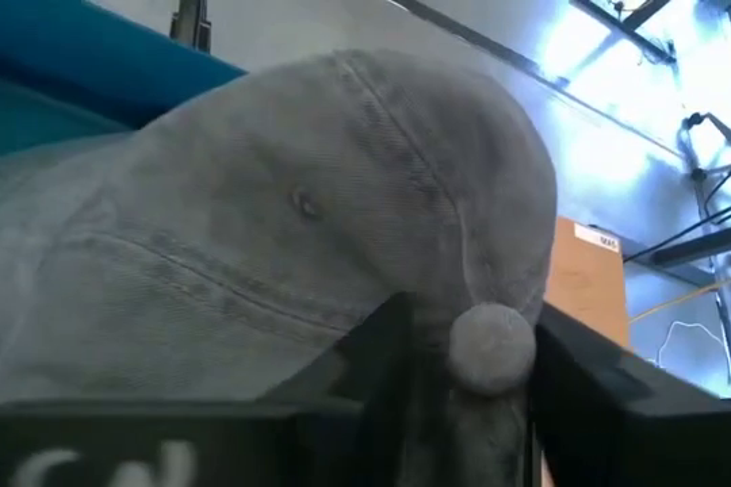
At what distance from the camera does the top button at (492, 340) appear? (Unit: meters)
around 0.081 meters
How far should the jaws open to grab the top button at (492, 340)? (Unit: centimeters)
around 1.6 centimeters
